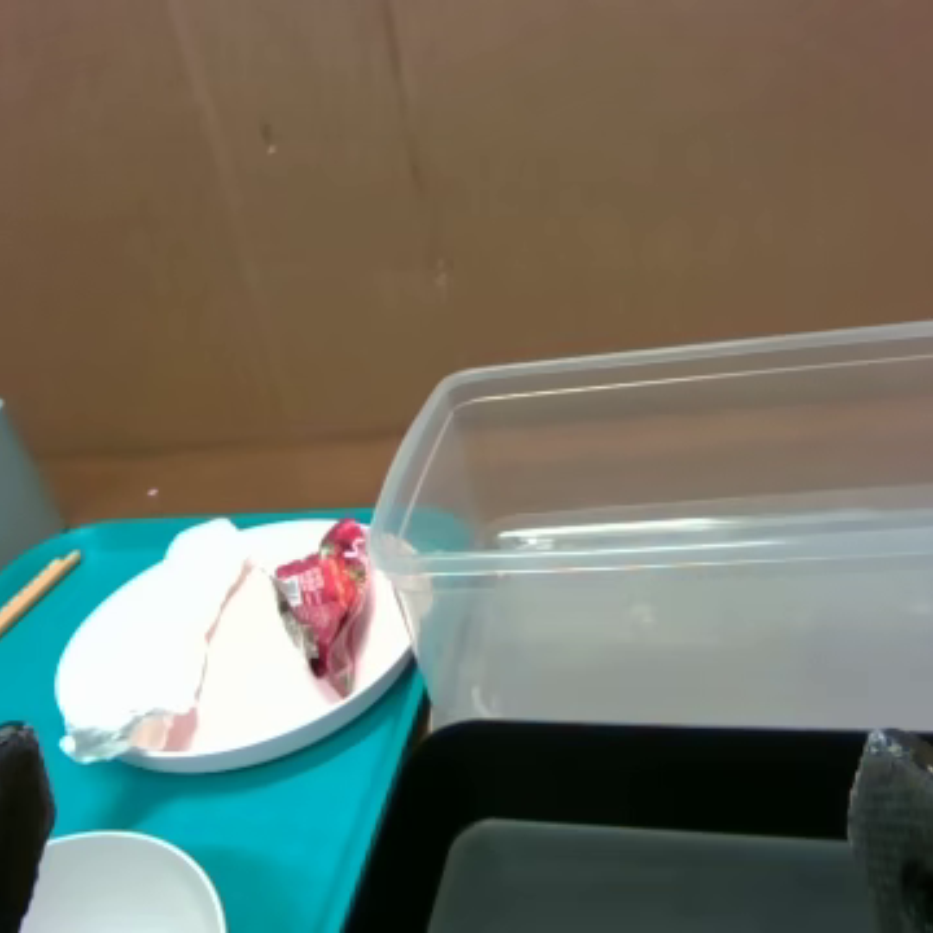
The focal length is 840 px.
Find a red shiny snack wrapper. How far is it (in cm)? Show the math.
Position in the image: (325, 587)
Edge pixels: (281, 607), (369, 607)
Size in the image = 369 − 281 = 88 px
Actual size ≈ 4.6 cm
Depth = focal length × actual size / size in the image = 840 × 4.6 / 88 = 43.9 cm
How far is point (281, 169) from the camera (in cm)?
59.2
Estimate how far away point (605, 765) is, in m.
0.292
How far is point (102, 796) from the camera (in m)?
0.357
